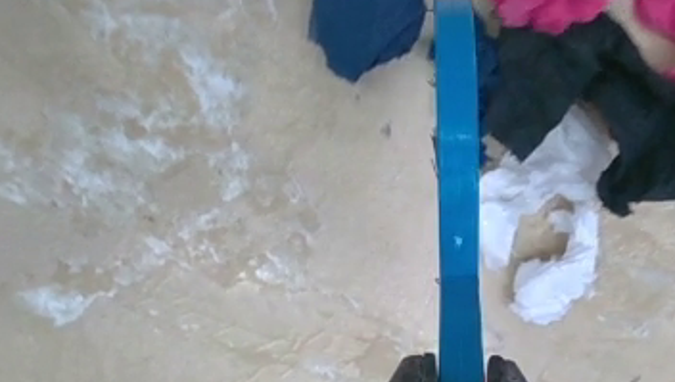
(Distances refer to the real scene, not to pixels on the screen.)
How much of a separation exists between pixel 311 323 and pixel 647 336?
0.147m

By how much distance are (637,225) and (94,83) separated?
8.55 inches

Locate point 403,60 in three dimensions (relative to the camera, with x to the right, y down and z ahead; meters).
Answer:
(0.026, -0.048, 0.318)

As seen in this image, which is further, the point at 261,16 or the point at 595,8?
the point at 261,16

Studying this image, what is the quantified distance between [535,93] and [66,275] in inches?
7.30

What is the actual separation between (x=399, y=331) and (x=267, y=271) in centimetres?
5.9

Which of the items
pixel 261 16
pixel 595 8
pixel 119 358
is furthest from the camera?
pixel 119 358

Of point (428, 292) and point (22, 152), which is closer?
point (22, 152)

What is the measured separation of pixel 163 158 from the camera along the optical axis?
32.0cm

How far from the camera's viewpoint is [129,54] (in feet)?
1.023

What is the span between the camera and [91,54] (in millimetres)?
311

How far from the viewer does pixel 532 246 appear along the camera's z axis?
33.9cm

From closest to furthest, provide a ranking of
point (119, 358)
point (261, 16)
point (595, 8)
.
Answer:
point (595, 8) < point (261, 16) < point (119, 358)

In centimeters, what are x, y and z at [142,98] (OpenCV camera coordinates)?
(-6.7, -3.2, 31.5)

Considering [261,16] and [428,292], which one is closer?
[261,16]

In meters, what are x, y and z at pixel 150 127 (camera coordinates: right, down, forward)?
(-0.065, -0.022, 0.318)

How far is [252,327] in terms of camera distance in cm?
33.7

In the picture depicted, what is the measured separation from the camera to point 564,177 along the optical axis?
31.1 cm

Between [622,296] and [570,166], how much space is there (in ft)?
0.241

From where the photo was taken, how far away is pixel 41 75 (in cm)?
31.2

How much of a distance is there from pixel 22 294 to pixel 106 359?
0.039 metres

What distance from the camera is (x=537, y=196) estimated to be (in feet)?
1.054

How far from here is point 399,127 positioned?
0.323 metres
